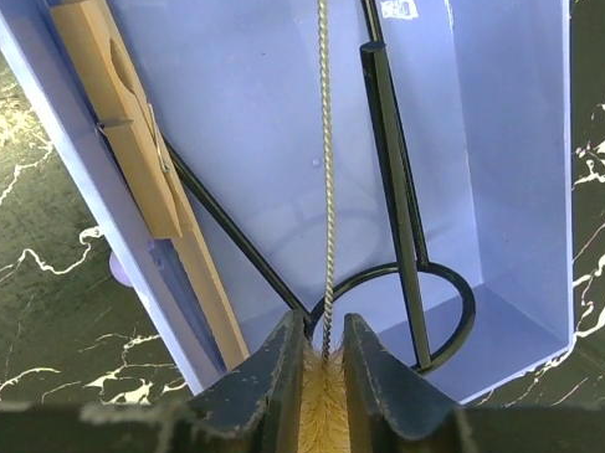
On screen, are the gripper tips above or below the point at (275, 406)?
above
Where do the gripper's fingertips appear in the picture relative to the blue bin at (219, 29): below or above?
below
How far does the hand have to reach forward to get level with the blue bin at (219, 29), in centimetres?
10.8 centimetres
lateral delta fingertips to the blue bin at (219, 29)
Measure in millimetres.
left 40 millimetres
